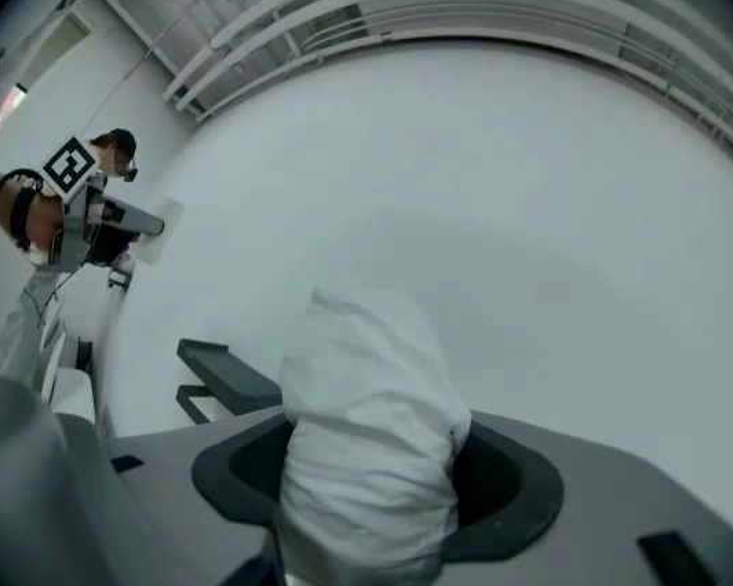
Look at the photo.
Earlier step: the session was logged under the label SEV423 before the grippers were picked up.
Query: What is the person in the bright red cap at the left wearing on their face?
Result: The cap is dark rather than bright red, and the person appears to be wearing glasses.
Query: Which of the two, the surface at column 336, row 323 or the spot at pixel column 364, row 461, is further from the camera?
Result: surface at column 336, row 323
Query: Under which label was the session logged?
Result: Label SEV423
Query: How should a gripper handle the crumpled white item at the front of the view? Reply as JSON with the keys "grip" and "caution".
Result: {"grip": "gentle but firm, around the bunched middle", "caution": "avoid snagging or tearing the loose folds"}
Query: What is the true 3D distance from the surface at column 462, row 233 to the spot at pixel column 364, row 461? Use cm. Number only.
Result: 26
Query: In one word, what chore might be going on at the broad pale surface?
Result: Wiping
